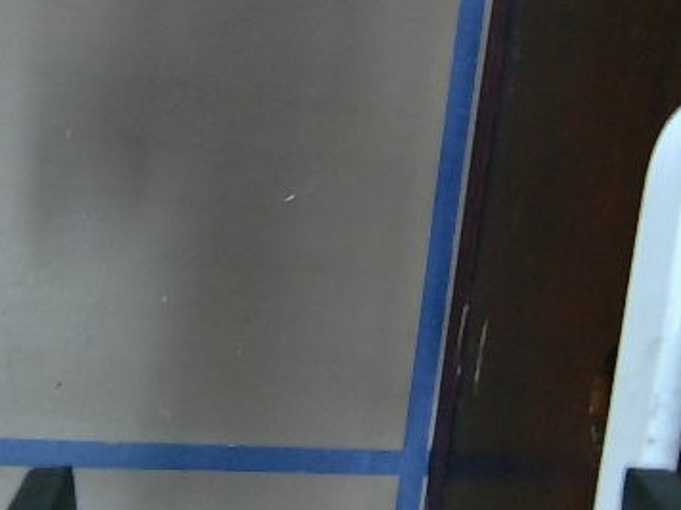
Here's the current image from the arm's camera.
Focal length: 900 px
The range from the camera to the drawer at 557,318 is 27.7 centimetres.
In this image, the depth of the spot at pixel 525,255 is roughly 29.7 centimetres.
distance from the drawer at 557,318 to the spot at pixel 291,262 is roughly 9.7 centimetres
